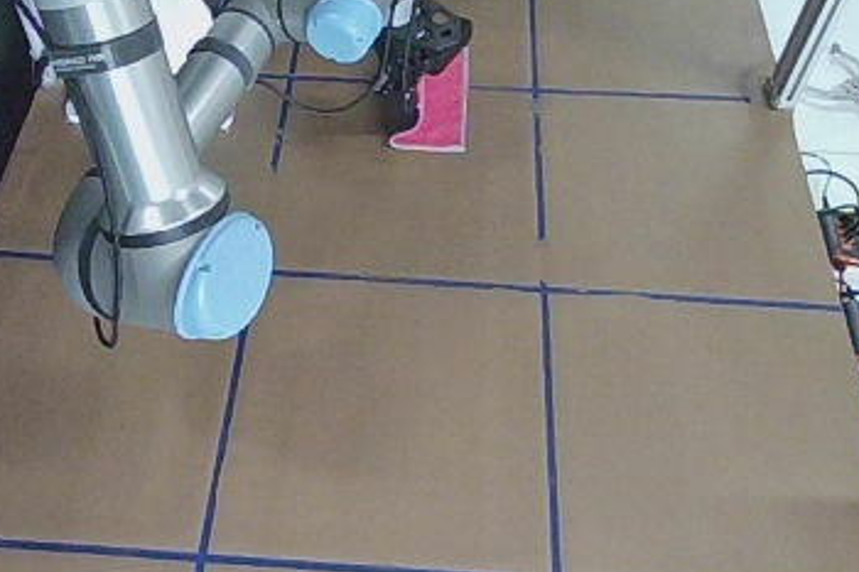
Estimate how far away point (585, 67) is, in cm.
150.3
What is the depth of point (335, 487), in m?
1.07
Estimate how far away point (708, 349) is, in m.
1.19
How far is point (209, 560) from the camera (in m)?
1.02
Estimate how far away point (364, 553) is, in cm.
102.2
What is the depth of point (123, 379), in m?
1.15
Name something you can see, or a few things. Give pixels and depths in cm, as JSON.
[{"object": "orange black connector box", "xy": [843, 229], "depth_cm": 137.4}, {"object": "reacher grabber stick", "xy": [857, 87], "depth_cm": 159.5}]
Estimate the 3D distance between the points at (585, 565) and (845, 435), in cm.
37.8
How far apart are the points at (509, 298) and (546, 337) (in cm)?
7.7
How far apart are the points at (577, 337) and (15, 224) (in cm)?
80.3
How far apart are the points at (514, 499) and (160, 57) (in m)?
0.64
